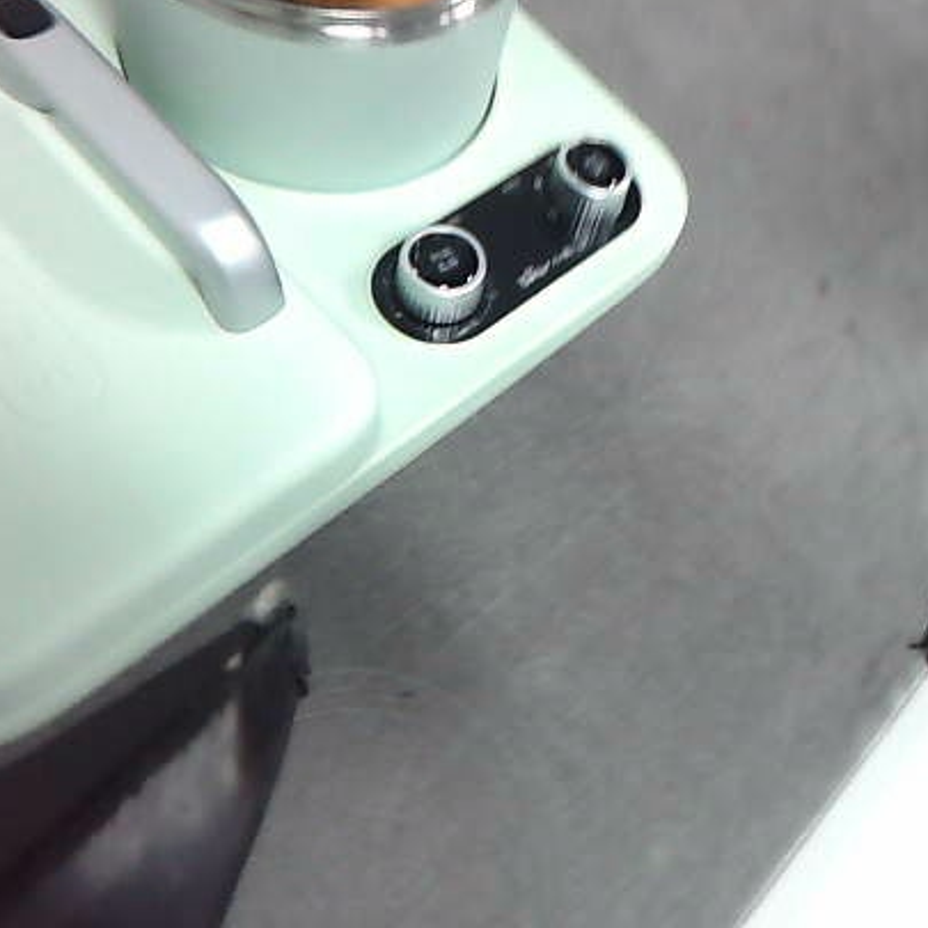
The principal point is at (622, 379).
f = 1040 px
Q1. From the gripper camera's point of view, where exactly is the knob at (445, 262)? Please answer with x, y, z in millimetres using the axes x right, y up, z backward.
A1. (-67, 44, -394)

